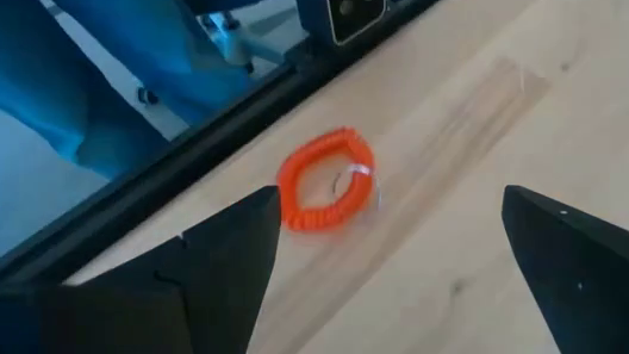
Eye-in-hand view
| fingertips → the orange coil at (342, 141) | 9cm. |
